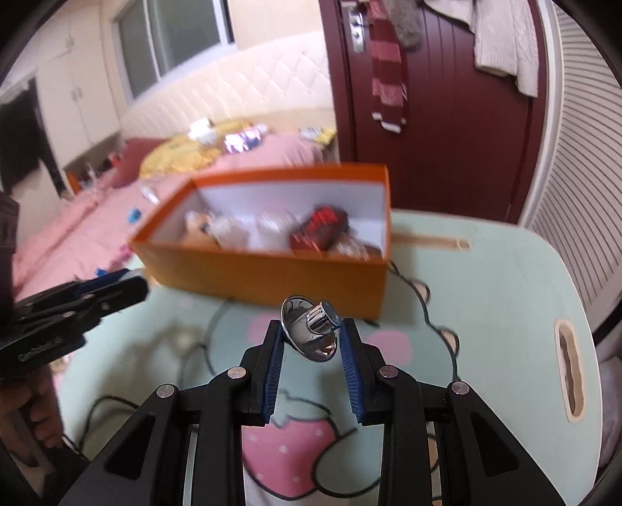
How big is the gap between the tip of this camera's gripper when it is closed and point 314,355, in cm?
2.1

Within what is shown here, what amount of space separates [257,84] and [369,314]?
3.448 ft

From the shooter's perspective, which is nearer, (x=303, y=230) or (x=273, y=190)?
(x=303, y=230)

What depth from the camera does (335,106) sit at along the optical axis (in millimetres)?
752

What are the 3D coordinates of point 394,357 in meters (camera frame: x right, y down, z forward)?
(0.061, 0.067, 0.156)

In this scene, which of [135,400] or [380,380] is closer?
[380,380]

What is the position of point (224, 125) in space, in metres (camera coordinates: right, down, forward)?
(-0.383, -0.623, 0.893)

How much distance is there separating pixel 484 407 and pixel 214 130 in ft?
3.743

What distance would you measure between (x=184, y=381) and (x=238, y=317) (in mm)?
74

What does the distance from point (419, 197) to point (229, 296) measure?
35.41 inches

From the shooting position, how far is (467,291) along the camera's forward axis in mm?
183

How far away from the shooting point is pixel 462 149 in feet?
2.156

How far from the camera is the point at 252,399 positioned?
0.067 m

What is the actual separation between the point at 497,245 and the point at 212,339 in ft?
1.020

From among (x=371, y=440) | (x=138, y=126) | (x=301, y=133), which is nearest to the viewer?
(x=371, y=440)

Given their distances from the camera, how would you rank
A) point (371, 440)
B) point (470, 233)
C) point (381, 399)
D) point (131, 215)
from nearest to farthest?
1. point (381, 399)
2. point (371, 440)
3. point (470, 233)
4. point (131, 215)

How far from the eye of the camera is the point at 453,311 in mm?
173

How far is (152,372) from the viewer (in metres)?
0.164

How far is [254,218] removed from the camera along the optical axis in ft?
0.944

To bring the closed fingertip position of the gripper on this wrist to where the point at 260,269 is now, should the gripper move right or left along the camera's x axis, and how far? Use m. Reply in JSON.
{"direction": "left", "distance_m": 0.035}

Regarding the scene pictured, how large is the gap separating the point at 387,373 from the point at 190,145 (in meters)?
1.027

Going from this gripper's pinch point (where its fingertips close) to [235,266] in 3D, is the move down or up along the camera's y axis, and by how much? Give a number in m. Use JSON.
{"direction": "up", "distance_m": 0.036}

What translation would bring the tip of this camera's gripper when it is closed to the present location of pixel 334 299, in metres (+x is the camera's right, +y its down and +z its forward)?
(0.015, -0.013, 0.036)

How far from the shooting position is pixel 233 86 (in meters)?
0.829

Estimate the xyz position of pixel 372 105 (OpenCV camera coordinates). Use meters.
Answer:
(0.223, -0.571, 0.703)

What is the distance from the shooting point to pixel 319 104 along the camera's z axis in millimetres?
778
